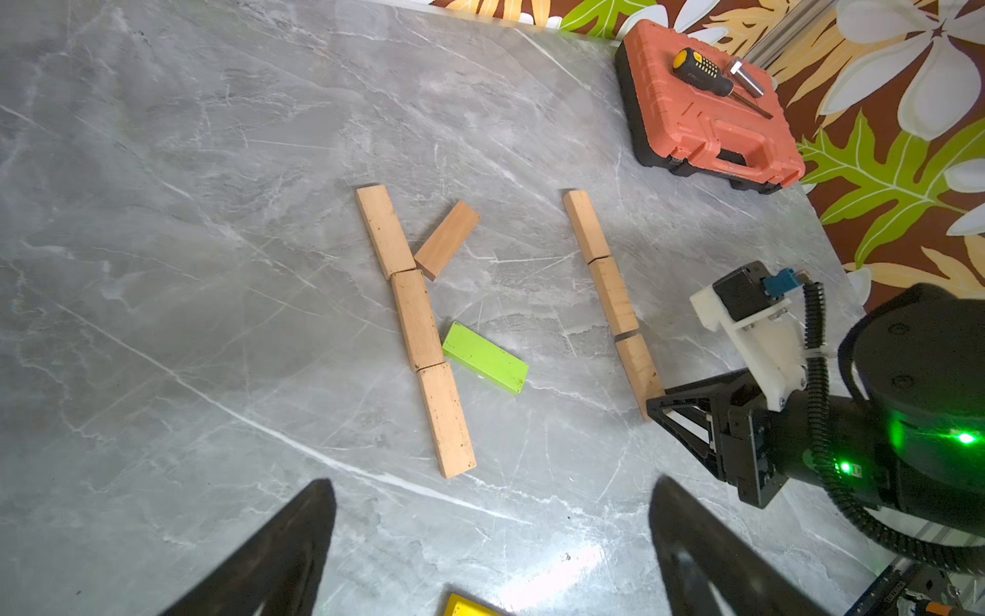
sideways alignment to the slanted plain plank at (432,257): 4.9 cm left
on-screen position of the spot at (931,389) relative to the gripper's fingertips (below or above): above
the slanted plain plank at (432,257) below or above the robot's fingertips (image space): above
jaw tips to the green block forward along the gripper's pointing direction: 17.5 cm
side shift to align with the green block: 1.9 cm left
